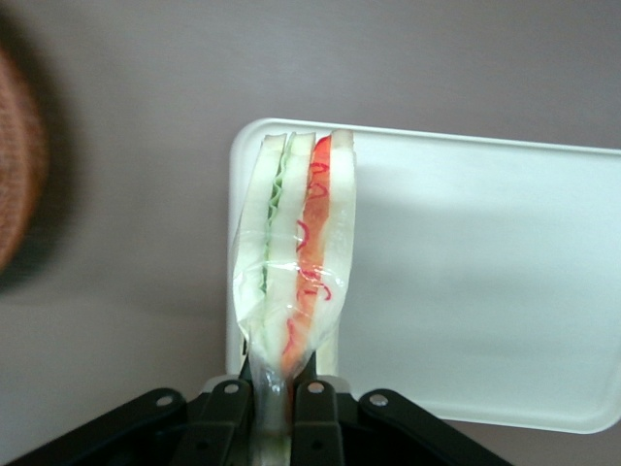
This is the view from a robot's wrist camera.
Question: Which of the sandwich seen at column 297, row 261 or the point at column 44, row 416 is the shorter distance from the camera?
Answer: the sandwich seen at column 297, row 261

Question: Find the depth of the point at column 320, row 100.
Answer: roughly 11.9in

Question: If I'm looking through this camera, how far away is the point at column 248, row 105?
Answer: roughly 12.1in

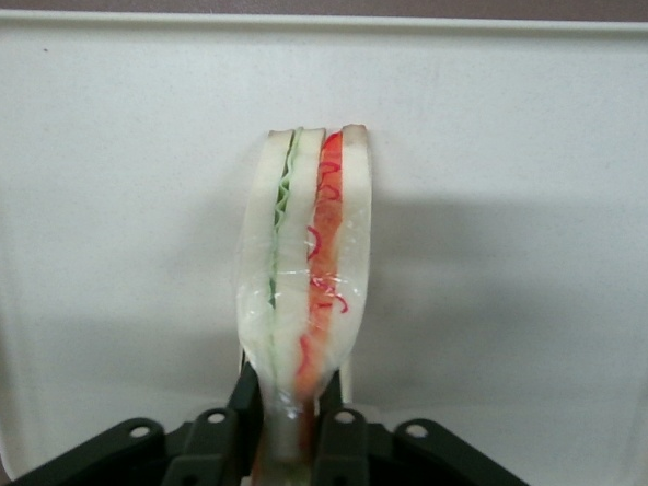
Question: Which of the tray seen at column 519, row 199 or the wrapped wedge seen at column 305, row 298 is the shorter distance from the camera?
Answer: the wrapped wedge

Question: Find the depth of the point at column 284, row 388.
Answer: roughly 5.4in

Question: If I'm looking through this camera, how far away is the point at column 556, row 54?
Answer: roughly 7.4in

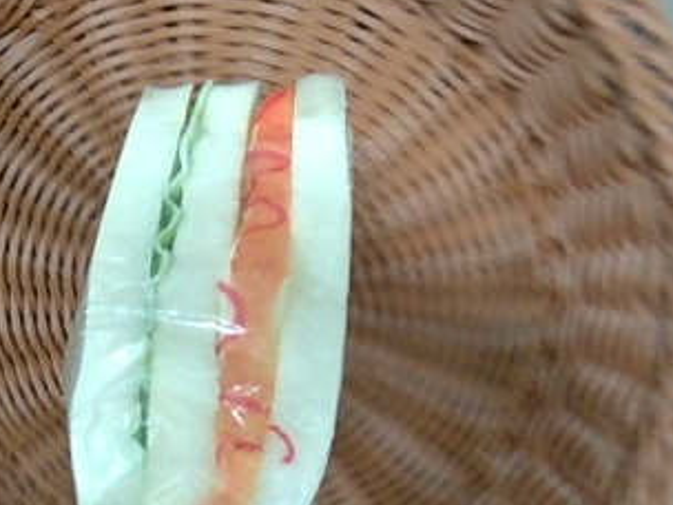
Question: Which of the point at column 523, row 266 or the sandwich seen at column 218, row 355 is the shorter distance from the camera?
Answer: the sandwich seen at column 218, row 355

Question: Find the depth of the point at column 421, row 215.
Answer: roughly 11.0in

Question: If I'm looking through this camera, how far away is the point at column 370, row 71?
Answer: roughly 10.8in

